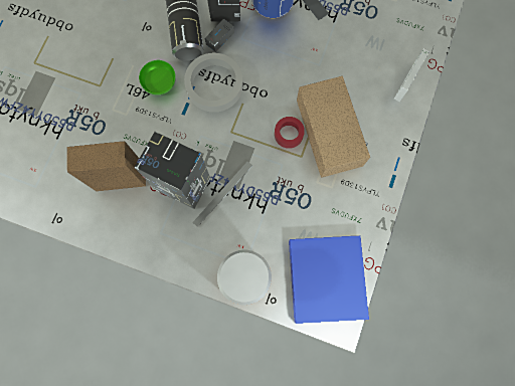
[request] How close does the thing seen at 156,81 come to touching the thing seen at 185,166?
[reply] Approximately 11.2 cm
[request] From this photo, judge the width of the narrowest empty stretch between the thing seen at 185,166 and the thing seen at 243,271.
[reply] Approximately 10.5 cm
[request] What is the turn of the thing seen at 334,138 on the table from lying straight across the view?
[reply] Approximately 75°
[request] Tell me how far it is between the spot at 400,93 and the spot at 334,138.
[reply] Approximately 14.9 cm
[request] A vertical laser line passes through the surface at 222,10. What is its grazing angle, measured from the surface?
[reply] Approximately 0°
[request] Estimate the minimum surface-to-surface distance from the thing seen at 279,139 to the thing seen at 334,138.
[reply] Approximately 0.5 cm
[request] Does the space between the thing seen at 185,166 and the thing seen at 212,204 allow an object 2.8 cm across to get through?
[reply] No
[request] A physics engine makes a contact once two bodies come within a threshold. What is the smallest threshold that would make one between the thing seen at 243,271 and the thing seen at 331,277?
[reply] Approximately 3.4 cm
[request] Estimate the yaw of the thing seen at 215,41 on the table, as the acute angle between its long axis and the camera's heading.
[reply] Approximately 41°
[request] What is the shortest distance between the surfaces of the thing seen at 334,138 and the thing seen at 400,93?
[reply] Approximately 8.8 cm
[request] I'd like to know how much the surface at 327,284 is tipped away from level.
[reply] Approximately 0°
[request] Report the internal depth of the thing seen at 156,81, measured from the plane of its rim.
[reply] Approximately 1.5 cm
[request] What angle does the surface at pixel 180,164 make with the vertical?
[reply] Approximately 90°
